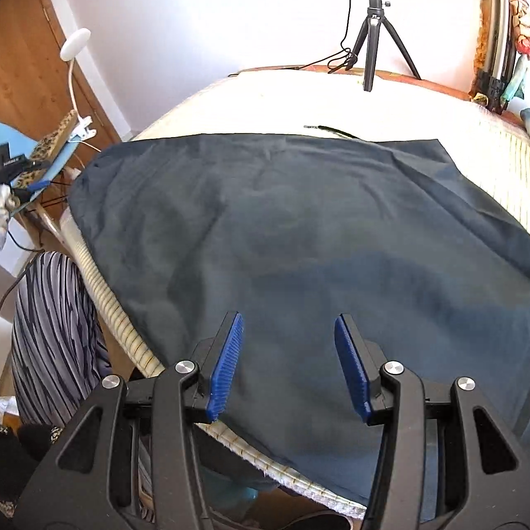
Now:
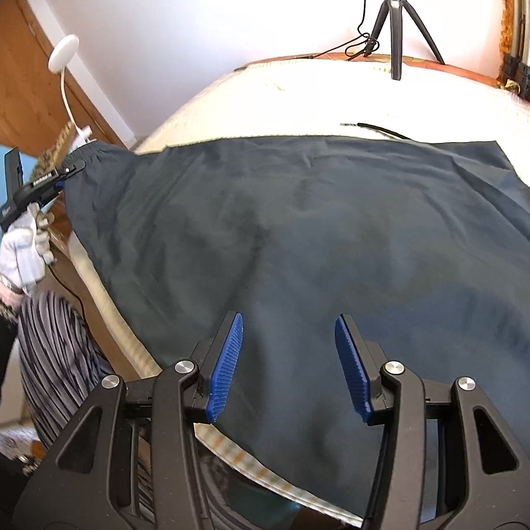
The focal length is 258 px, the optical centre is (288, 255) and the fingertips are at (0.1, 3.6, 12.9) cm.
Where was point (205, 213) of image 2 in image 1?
[180, 193]
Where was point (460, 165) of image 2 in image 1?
[399, 159]
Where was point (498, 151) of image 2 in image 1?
[439, 148]
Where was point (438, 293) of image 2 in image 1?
[362, 263]
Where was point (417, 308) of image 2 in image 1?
[341, 274]
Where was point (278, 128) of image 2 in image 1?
[250, 127]
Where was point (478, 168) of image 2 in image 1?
[415, 162]
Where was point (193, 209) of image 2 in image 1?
[171, 189]
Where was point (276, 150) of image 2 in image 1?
[244, 145]
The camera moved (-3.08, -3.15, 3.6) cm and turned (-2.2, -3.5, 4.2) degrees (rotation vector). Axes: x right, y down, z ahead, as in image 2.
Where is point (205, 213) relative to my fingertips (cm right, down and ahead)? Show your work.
Same point in image 1: (180, 193)
Lens distortion: too large to triangulate
Estimated depth ≈ 22.9 cm
Right of the camera ≈ -7.7 cm
Down from the camera ≈ -3.9 cm
Offset = (right, down, depth) - fingertips = (-7.7, -3.9, 22.9) - (0.1, 3.6, 12.9) = (-7.8, -7.5, 10.0) cm
Between the fingers? no
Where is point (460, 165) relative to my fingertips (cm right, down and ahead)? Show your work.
Same point in image 1: (399, 159)
Lens distortion: too large to triangulate
Estimated depth ≈ 16.5 cm
Right of the camera ≈ 13.9 cm
Down from the camera ≈ -7.3 cm
Offset = (right, down, depth) - fingertips = (13.9, -7.3, 16.5) - (0.1, 3.6, 12.9) = (13.8, -10.9, 3.6) cm
Between the fingers? no
